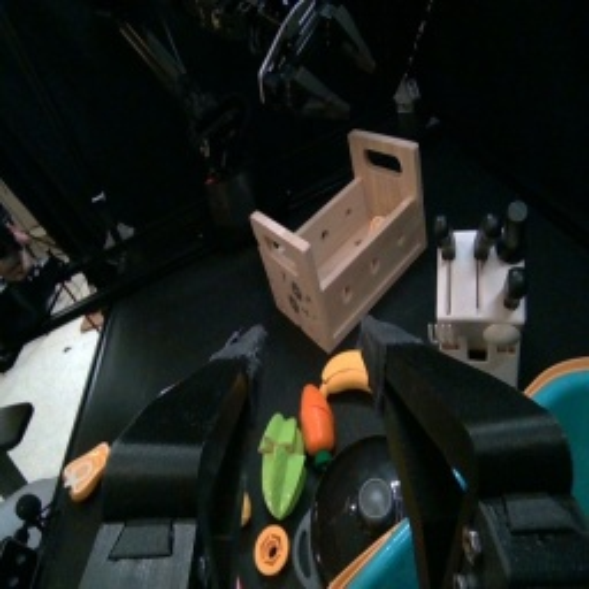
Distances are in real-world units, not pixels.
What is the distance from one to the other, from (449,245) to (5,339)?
0.895 m

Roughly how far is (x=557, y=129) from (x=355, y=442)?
42.8 centimetres

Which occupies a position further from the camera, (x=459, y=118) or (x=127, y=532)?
(x=459, y=118)

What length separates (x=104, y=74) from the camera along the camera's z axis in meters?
0.737

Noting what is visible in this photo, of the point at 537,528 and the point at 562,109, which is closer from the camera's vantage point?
the point at 537,528

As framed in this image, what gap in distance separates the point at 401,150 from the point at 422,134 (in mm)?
311

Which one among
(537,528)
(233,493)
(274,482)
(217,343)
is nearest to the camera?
(537,528)

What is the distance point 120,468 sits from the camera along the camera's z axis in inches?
2.77

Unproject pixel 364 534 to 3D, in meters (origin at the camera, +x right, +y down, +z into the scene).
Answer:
(0.058, 0.156, 0.310)

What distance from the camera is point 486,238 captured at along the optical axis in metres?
0.282

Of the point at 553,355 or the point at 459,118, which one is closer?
the point at 553,355

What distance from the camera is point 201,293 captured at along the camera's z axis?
0.703 m

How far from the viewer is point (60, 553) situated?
1.411 ft

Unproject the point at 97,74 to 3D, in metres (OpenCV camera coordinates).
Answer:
(-0.409, -0.336, 0.735)

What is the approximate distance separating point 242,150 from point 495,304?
0.542 metres

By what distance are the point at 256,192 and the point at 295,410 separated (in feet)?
1.266

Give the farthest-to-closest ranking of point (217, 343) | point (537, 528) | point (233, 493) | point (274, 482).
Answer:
point (217, 343), point (274, 482), point (233, 493), point (537, 528)

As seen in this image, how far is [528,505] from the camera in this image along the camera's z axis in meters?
0.070

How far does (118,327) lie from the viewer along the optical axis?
2.363 feet

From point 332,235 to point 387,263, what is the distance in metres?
0.109

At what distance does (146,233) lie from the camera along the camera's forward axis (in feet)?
2.874

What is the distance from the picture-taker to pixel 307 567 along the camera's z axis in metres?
0.330

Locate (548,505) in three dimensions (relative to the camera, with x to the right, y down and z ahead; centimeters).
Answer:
(4.9, 3.1, 7.0)
